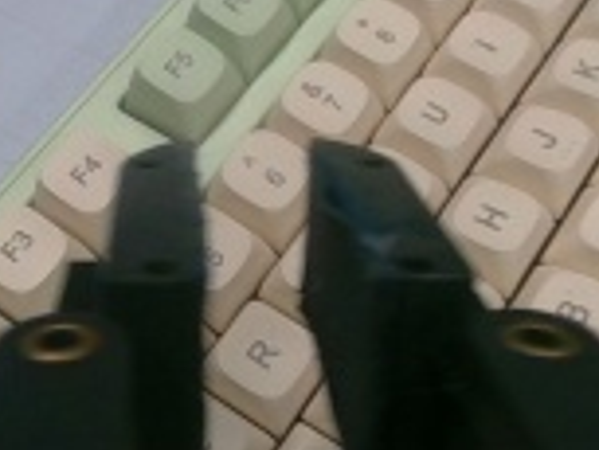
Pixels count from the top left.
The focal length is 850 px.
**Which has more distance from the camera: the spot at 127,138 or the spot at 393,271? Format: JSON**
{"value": "spot at 127,138"}

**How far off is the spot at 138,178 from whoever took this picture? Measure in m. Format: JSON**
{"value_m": 0.105}

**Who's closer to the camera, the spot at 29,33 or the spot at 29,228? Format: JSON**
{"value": "spot at 29,228"}

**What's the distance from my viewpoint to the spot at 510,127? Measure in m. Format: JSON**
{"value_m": 0.162}

